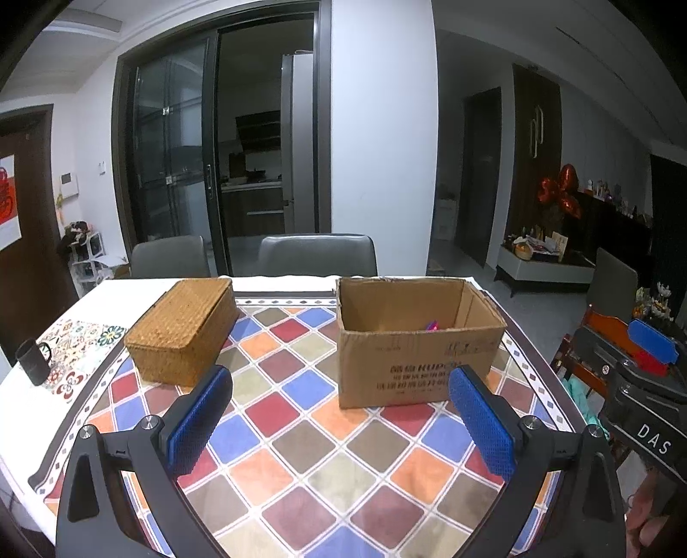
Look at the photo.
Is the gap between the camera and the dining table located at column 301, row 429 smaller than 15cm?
no
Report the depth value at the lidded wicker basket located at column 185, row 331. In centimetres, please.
It's about 39.2cm away.
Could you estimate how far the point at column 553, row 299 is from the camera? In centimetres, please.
207.7cm.
